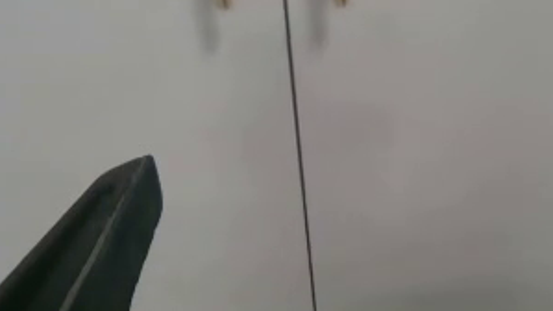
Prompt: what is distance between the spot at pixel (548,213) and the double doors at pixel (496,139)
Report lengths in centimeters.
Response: 11.4 centimeters.

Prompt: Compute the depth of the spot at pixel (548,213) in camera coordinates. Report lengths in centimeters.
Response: 54.4 centimeters.

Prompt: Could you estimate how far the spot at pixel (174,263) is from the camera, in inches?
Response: 23.7 inches.

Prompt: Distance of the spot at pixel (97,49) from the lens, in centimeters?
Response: 45.4 centimeters.

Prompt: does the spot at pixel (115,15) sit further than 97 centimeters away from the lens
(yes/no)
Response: No.

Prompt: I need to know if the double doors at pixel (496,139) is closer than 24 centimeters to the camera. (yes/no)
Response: No.

